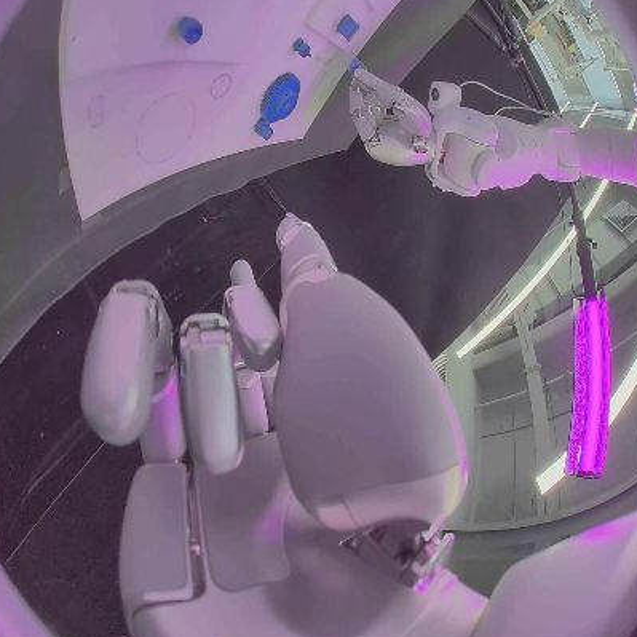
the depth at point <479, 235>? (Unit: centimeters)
86.4 centimeters.
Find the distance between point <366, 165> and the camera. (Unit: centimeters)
85.3 centimeters.
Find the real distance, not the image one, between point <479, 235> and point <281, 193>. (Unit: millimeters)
993 millimeters.
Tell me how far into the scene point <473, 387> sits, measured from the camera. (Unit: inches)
85.1 inches.
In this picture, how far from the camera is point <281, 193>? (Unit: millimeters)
950 millimeters.
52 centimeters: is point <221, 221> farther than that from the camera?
Yes.
